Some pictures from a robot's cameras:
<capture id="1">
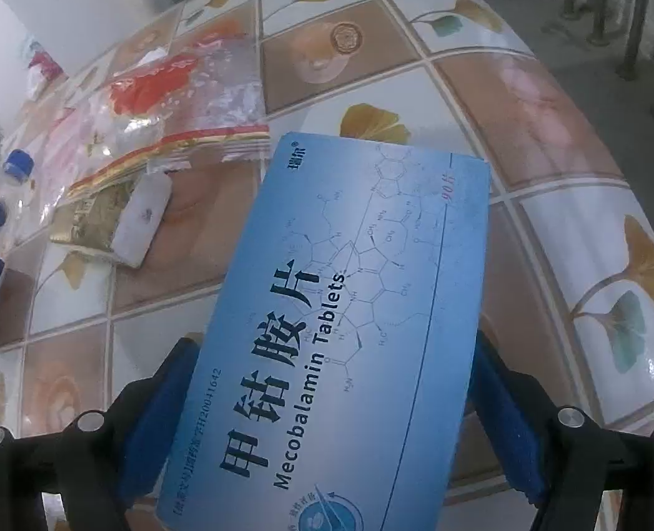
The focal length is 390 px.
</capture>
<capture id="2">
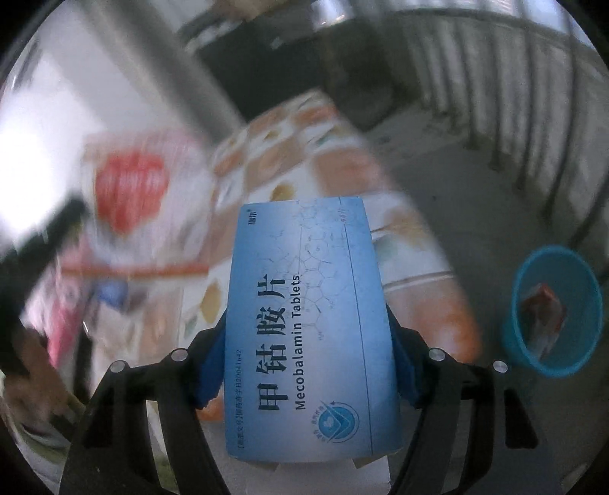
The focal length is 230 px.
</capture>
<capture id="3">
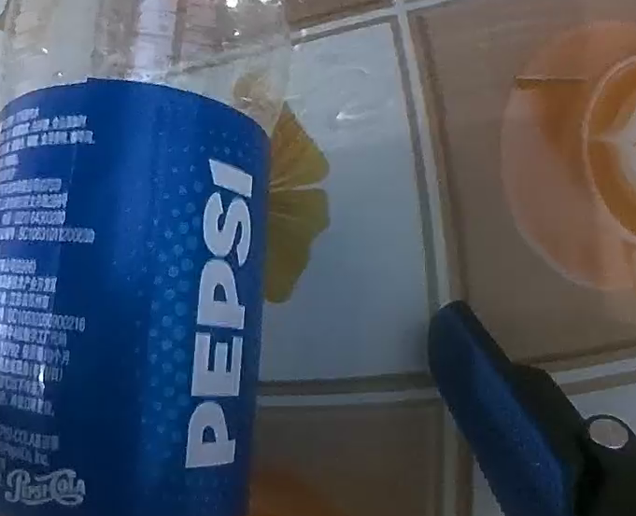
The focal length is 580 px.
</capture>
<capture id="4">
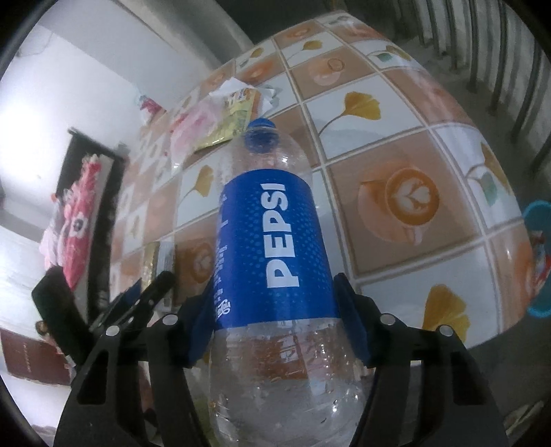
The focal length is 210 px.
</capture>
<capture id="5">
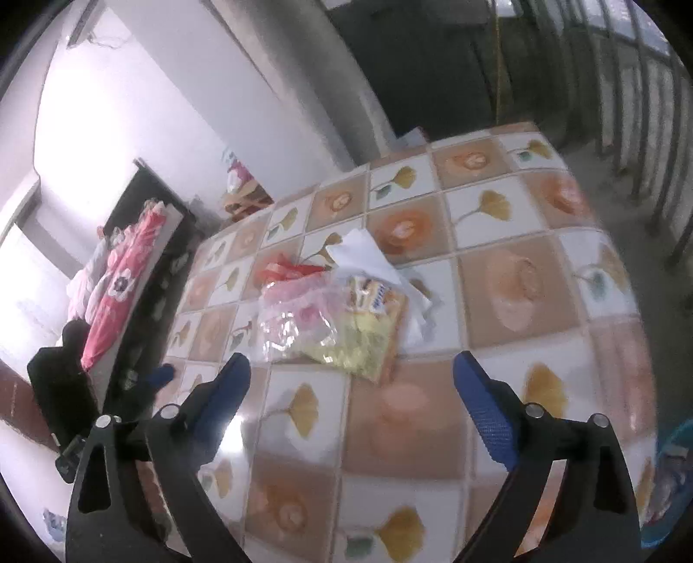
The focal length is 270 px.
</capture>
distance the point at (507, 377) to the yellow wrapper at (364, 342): 10.8 cm
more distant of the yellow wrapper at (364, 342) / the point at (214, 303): The point at (214, 303)
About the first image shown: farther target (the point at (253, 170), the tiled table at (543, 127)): The point at (253, 170)
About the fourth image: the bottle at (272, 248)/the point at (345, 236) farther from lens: The point at (345, 236)
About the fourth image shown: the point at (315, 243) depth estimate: 9.7 cm
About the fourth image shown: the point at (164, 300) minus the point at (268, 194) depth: 8.1 cm
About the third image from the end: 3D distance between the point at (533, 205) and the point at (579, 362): 3.1 cm
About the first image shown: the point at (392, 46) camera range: 17.4 cm
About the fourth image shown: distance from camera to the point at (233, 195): 10.6 cm
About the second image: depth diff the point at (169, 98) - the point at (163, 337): 42.1 cm
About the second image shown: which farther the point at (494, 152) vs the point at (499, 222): The point at (494, 152)
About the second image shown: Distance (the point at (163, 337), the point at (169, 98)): 89.6 cm
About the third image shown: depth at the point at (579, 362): 9.7 cm
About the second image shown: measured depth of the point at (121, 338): 25.1 cm
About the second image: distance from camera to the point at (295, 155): 27.3 cm
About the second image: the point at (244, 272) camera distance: 11.4 cm
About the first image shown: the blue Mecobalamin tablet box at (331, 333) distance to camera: 8.9 cm
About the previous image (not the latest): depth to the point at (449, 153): 9.7 cm
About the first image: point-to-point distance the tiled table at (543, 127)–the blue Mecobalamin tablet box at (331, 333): 11.7 cm
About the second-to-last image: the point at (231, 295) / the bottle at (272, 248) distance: 2.6 cm
